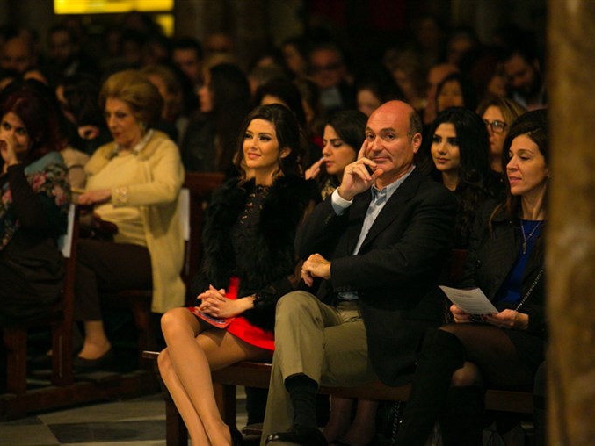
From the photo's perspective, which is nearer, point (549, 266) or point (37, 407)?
point (549, 266)

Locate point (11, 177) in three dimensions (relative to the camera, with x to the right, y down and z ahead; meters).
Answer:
(-1.29, -0.20, 12.21)

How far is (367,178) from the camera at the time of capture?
388 inches

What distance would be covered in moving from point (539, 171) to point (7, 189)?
11.0 feet

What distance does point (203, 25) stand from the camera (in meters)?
26.1

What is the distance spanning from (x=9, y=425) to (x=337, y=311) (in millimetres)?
2210

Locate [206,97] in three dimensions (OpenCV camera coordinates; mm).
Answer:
(-541, -754, 16189)

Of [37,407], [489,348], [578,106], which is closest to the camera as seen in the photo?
[578,106]

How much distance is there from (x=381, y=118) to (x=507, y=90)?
19.8ft

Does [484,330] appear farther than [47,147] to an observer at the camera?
No

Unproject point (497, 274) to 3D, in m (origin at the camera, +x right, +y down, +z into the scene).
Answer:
(0.72, 0.19, 9.76)

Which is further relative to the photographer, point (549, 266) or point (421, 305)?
point (421, 305)

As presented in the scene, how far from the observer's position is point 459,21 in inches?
1332

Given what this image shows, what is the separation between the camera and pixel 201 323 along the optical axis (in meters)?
10.6

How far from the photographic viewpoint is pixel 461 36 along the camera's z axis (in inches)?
868

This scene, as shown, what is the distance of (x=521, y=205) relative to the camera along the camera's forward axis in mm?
10037

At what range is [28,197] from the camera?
12105mm

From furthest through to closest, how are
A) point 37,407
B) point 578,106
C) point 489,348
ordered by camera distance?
point 37,407, point 489,348, point 578,106

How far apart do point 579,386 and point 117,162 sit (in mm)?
8711

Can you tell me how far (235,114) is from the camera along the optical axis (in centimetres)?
1573

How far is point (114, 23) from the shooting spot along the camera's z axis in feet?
114

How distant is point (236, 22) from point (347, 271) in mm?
17751

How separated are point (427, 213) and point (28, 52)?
11.8 meters
